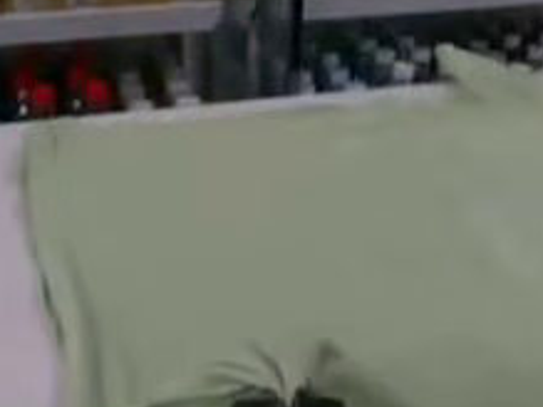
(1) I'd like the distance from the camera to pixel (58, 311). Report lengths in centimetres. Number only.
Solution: 39.3
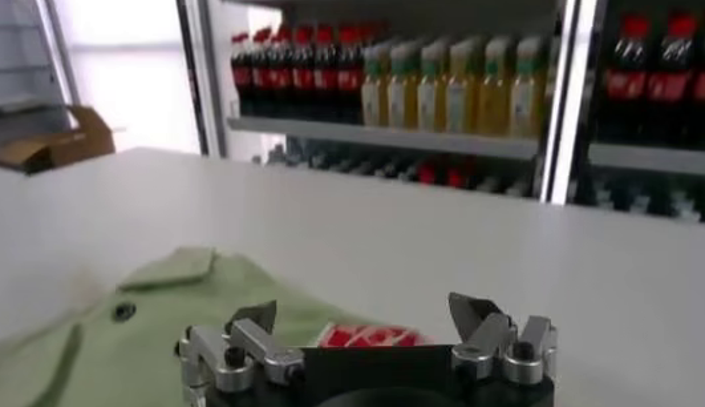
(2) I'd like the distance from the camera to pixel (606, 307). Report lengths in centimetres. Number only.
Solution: 27.7
